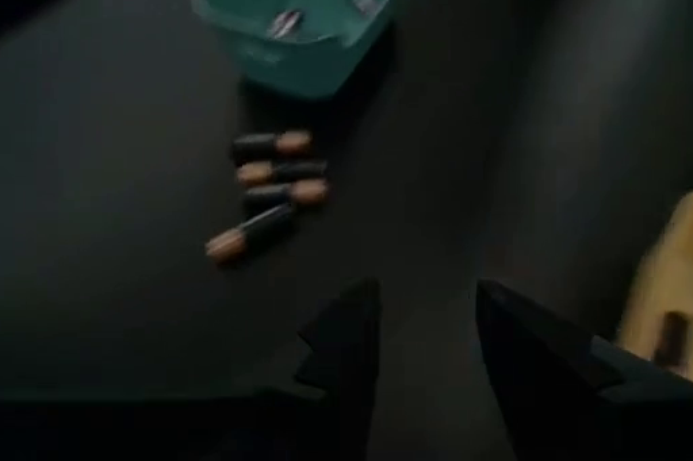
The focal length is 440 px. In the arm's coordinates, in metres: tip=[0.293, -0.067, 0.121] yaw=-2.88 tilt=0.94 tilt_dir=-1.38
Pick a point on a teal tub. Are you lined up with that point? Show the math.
Teal tub: pixel (303, 62)
Spot straight below the gripper: (383, 402)
Offset right in the picture ~ -0.055 m
Offset up in the picture ~ 0.197 m
Picture right, in the arm's axes = (cos(yaw), sin(yaw)) = (cos(-2.88), sin(-2.88)) = (-0.966, -0.259)
Picture up, in the arm's axes = (-sin(yaw), cos(yaw)) = (0.259, -0.966)
Move = offset right * picture right + offset up * picture up = -0.055 * (-0.966, -0.259) + 0.197 * (0.259, -0.966) = (0.104, -0.176) m
Target = tip + move = (0.293, -0.067) + (0.104, -0.176) = (0.397, -0.243) m
Length of the move = sqrt(0.104**2 + (-0.176)**2) = 0.204 m
Lined up (within 0.02 m)? 0.204 >= 0.02, so no
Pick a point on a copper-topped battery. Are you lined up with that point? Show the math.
Copper-topped battery: pixel (261, 145)
Spot straight below the gripper: (383, 402)
Offset right in the picture ~ -0.080 m
Offset up in the picture ~ 0.156 m
Picture right, in the arm's axes = (cos(yaw), sin(yaw)) = (cos(-2.88), sin(-2.88)) = (-0.966, -0.259)
Picture up, in the arm's axes = (-sin(yaw), cos(yaw)) = (0.259, -0.966)
Move = offset right * picture right + offset up * picture up = -0.080 * (-0.966, -0.259) + 0.156 * (0.259, -0.966) = (0.118, -0.130) m
Target = tip + move = (0.293, -0.067) + (0.118, -0.130) = (0.411, -0.197) m
Length of the move = sqrt(0.118**2 + (-0.130)**2) = 0.176 m
Lined up (within 0.02 m)? 0.176 >= 0.02, so no
